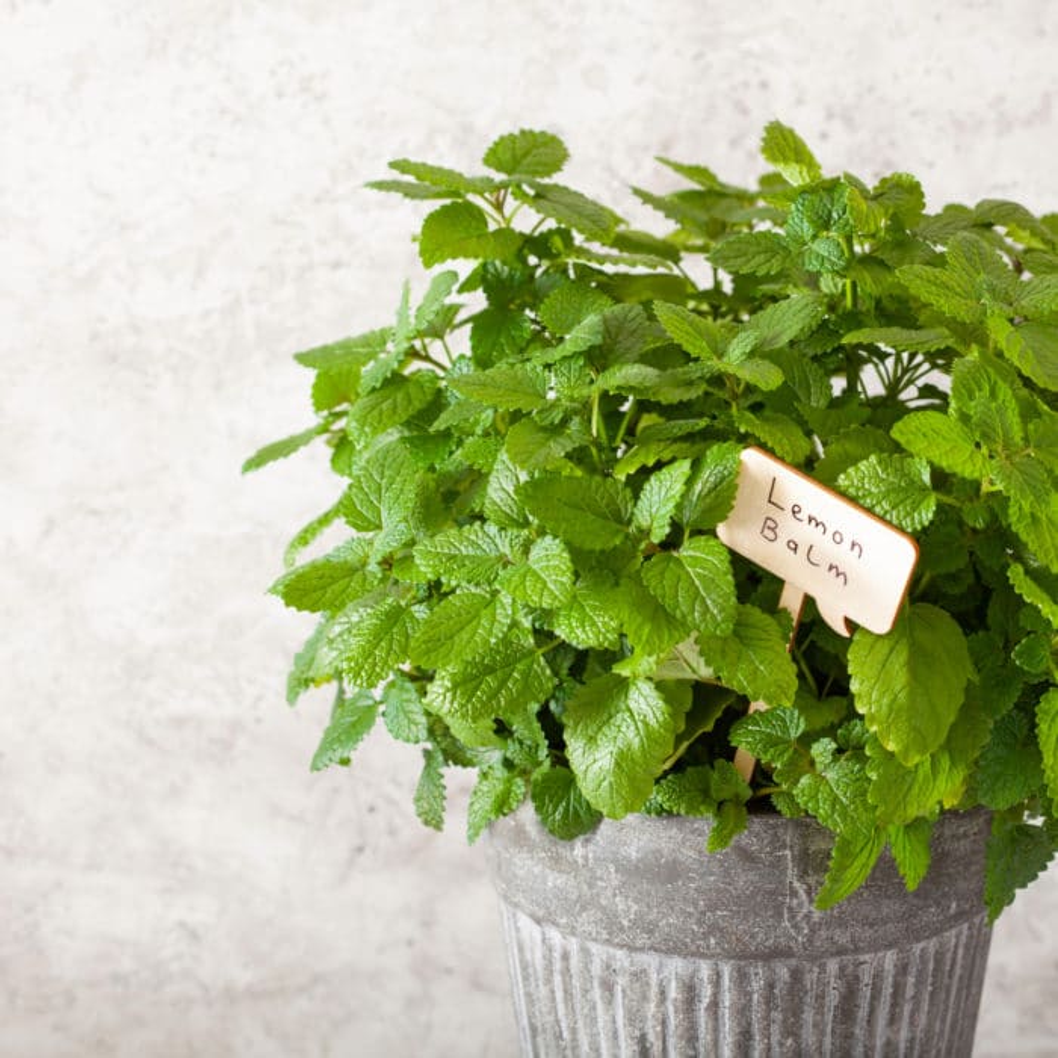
the galvanized metal bucket measured length (centimetres): 17.8
the green leaf near (910, 680) depth value (centimetres): 79.4
3D distance between the wooden plant label near (819, 544) and the green leaf near (910, 680) (centimetres): 5.5
the green leaf near (910, 680) grip opening (centimetres): 3.8
